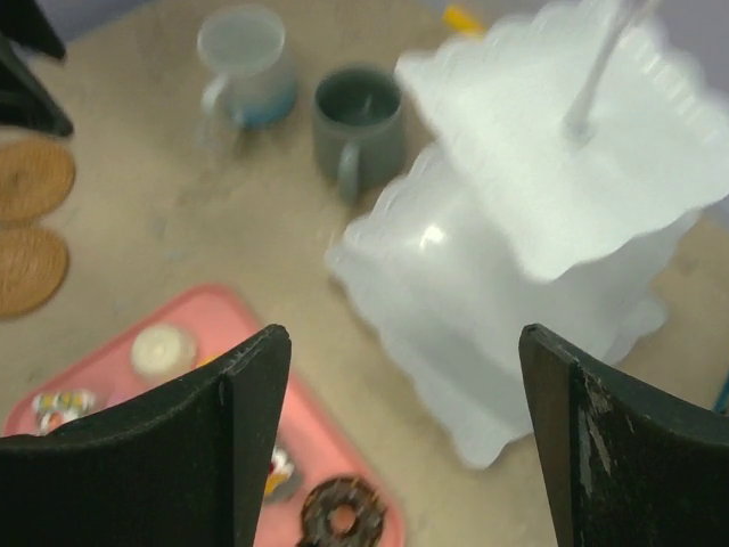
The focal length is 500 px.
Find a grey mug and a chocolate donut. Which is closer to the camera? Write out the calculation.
Grey mug: pixel (371, 111), depth ≈ 53.8 cm
Chocolate donut: pixel (342, 500), depth ≈ 38.9 cm
Compare the depths: 38.9 < 53.8
Answer: chocolate donut
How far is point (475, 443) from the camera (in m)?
0.424
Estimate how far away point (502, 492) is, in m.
0.425
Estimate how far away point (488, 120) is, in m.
0.260
